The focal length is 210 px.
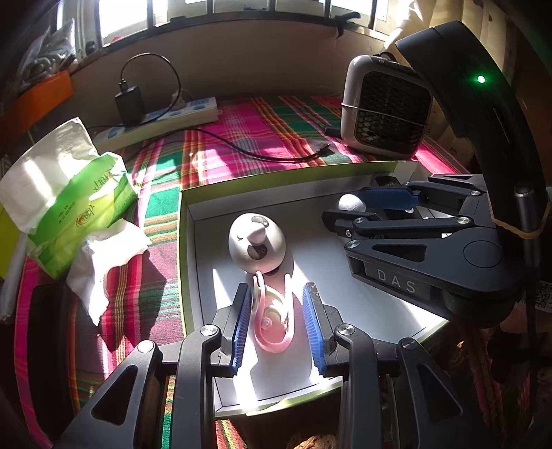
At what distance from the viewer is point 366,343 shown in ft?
0.222

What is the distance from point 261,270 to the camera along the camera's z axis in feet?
0.450

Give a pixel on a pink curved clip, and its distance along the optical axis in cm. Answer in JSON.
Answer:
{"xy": [273, 321], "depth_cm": 11.1}

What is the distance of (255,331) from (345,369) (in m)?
0.056

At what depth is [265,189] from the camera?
169mm

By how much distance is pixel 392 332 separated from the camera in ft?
0.389

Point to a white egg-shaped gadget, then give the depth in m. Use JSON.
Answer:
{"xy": [257, 243], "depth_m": 0.136}

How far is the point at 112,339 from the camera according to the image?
107mm

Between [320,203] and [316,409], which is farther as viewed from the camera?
[320,203]

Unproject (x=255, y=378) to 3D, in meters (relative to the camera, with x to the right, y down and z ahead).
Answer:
(-0.012, 0.083, 0.103)

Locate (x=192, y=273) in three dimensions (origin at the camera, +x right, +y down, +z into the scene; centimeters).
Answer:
(-5.4, 2.5, 13.0)

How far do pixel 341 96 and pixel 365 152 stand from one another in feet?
1.029

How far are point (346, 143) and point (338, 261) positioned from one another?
178 mm

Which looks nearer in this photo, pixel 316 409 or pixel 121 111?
pixel 316 409

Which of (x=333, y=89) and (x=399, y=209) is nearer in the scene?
(x=399, y=209)

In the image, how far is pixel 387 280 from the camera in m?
0.079

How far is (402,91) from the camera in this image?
172 millimetres

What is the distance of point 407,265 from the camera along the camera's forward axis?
0.068 meters

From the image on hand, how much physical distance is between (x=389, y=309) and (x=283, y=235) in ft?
0.310
